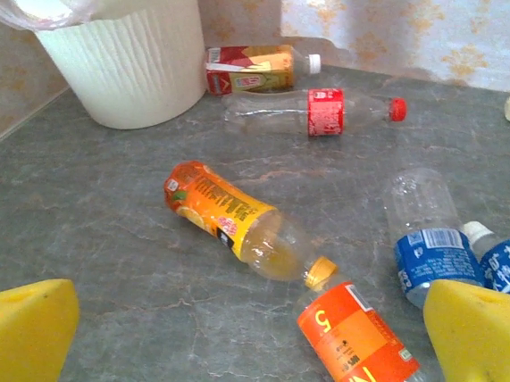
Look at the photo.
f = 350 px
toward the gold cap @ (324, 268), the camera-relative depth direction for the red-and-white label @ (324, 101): closer
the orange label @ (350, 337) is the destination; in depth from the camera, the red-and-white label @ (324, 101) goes closer
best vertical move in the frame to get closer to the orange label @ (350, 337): down
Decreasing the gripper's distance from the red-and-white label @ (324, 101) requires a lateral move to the right.
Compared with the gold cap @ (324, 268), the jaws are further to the left in the image.
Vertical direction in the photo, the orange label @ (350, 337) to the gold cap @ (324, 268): up.
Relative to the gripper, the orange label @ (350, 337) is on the right.
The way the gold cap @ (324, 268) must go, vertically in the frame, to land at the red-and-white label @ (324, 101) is up.
